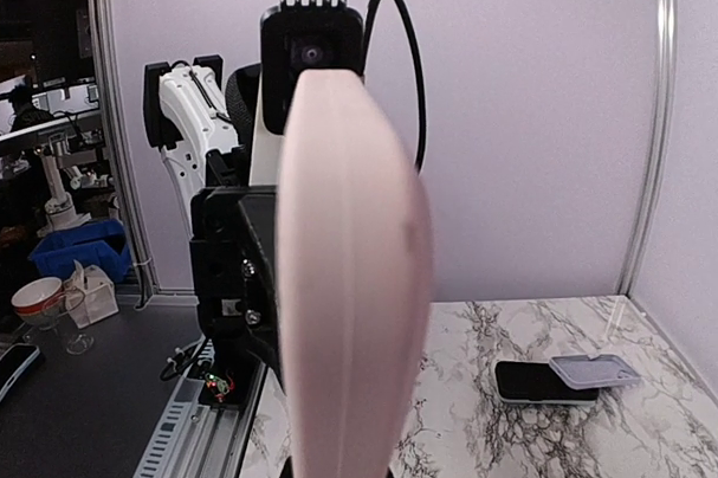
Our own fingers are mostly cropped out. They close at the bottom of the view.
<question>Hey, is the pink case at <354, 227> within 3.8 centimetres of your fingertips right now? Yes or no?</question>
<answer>no</answer>
